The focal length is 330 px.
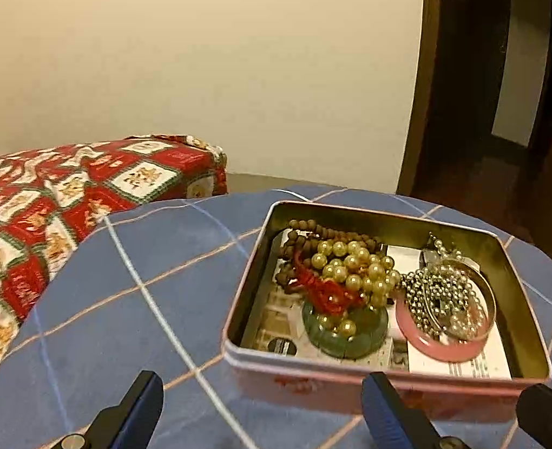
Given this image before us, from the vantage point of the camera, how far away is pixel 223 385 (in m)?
0.18

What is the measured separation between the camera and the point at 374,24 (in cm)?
104.2

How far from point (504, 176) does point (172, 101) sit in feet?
7.46

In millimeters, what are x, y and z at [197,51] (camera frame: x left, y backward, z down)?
(305, -1221, -727)

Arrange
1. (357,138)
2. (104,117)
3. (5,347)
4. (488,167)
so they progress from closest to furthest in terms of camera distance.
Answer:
(5,347) < (357,138) < (104,117) < (488,167)

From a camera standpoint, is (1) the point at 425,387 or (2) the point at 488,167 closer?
(1) the point at 425,387

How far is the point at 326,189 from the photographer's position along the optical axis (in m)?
0.36

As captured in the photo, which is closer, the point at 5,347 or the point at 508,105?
the point at 5,347

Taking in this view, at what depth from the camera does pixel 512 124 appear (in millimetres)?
2396

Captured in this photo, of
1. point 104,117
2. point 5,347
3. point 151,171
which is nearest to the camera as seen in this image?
point 5,347

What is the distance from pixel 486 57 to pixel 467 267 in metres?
2.90

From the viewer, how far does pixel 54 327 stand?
20.4 cm

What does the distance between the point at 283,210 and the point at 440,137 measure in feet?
9.20

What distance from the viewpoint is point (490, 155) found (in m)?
2.48

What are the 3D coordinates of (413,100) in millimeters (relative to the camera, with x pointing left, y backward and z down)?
(-533, -1174, -507)

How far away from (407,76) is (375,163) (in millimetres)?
404

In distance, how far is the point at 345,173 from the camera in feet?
4.67

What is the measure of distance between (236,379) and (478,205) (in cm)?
187.6

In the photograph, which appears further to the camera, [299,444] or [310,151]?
[310,151]

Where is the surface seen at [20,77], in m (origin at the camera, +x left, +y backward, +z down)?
(1.373, -1.325, -0.914)

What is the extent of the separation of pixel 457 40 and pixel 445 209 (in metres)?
2.69

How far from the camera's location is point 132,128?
146.5 centimetres

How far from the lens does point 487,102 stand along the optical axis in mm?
2351
